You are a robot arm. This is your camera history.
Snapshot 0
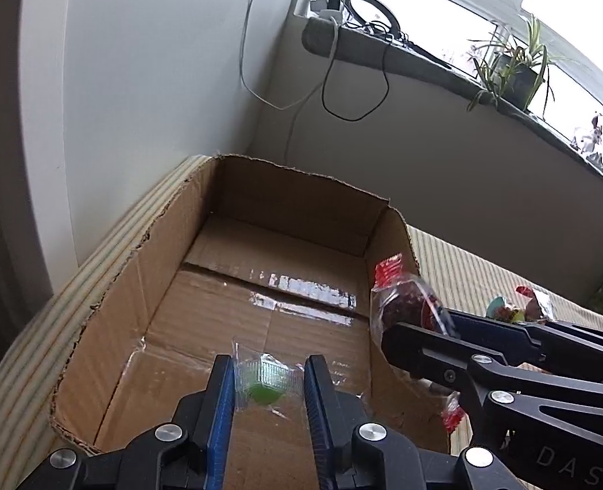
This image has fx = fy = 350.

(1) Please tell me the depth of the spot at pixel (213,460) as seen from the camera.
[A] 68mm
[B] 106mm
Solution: A
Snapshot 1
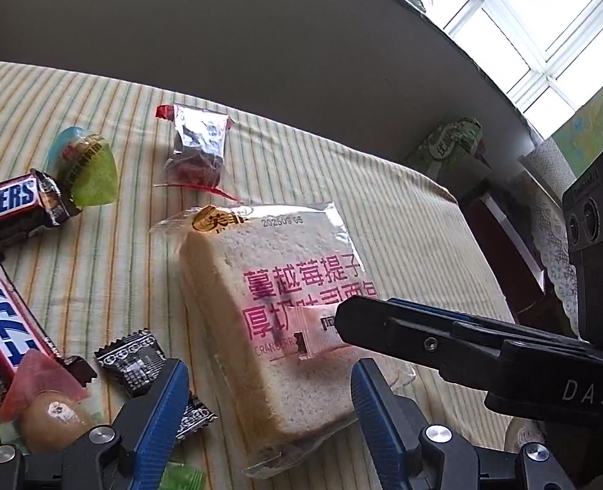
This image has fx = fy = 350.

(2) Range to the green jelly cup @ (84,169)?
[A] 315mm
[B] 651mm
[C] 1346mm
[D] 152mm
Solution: D
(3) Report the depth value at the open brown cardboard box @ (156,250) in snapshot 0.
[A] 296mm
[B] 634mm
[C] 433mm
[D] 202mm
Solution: D
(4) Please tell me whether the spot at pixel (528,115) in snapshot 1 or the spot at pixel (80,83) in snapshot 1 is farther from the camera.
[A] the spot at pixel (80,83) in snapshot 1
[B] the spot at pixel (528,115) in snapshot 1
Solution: B
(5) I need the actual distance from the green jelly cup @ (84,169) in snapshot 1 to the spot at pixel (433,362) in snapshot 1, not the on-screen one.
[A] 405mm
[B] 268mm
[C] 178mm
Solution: C
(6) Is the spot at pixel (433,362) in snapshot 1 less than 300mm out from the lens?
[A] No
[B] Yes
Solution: B
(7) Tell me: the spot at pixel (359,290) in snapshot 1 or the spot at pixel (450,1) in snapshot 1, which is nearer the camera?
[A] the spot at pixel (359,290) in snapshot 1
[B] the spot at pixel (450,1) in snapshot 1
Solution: A
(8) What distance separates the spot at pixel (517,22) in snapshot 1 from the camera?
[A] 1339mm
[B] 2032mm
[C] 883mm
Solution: A
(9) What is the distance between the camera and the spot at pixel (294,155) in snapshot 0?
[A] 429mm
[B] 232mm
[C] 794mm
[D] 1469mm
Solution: C
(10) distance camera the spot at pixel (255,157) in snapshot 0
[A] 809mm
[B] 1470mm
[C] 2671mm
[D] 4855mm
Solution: A
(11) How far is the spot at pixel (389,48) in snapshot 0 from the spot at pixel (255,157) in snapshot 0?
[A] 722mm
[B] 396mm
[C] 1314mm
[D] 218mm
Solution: B
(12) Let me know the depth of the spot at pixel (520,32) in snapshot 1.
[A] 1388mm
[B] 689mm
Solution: A
